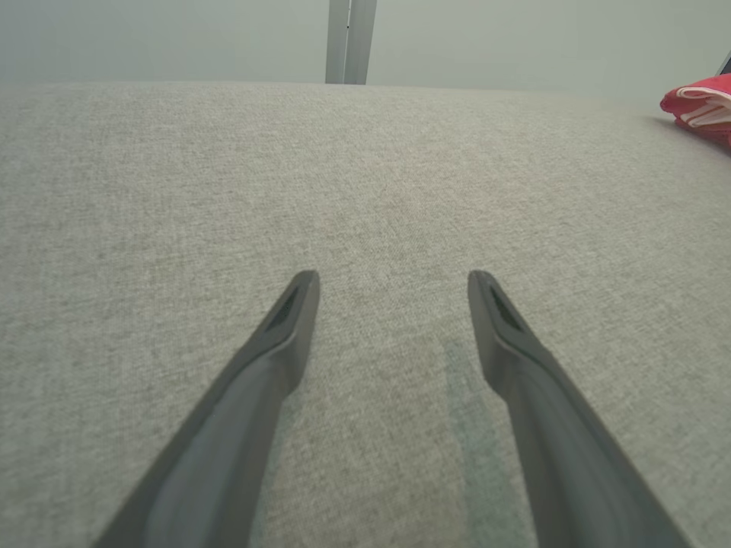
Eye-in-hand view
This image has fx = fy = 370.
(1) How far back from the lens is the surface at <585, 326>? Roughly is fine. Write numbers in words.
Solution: Thirteen centimetres.
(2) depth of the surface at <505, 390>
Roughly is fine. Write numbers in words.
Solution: Eight centimetres.
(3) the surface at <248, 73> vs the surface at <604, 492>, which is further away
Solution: The surface at <248, 73>.
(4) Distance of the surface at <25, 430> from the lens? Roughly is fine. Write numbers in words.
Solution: Eight centimetres.
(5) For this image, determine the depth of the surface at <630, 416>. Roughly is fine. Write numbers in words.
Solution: Eleven centimetres.
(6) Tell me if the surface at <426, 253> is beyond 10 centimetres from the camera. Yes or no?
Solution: Yes.
